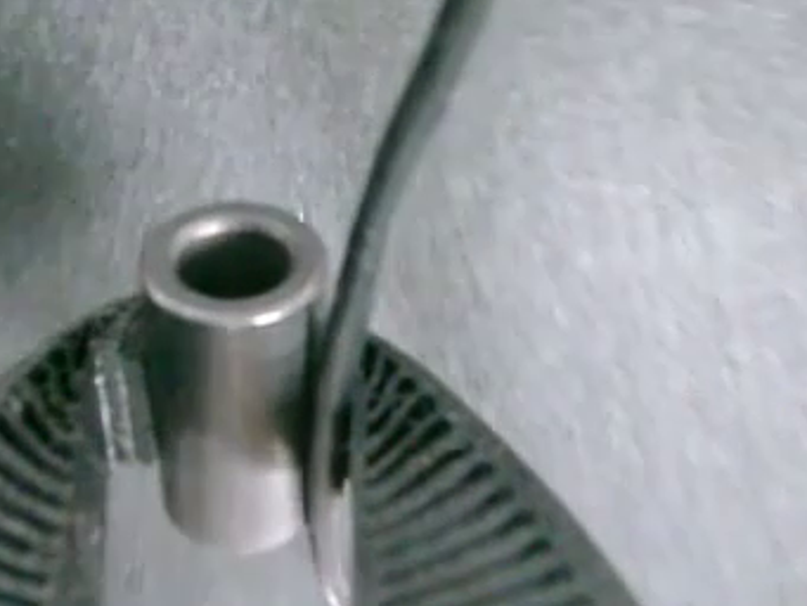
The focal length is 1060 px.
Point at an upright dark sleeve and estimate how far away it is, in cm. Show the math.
Location: (230, 375)
Edge pixels: (145, 377), (301, 377)
Size in pixels = 301 - 145 = 156 px
Physical size ~ 1.7 cm
Depth = focal length * physical size / size in pixels = 1060 * 1.7 / 156 = 11.6 cm
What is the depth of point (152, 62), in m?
0.17
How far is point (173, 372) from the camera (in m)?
0.11
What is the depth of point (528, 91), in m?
0.18
